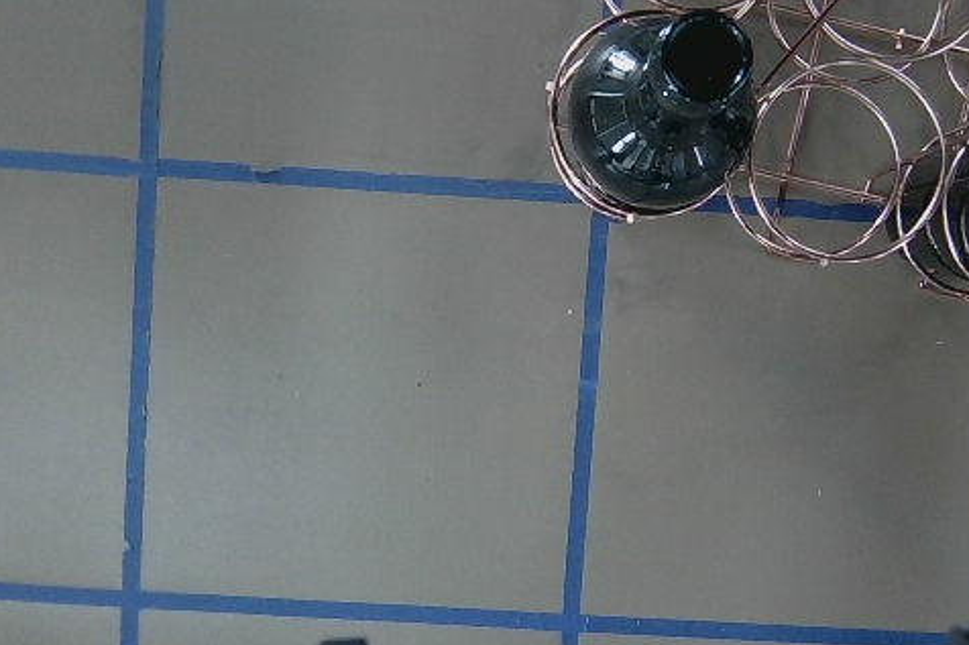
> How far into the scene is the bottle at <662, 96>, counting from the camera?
Approx. 0.263 m.
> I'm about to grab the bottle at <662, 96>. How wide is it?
Approx. 0.069 m.
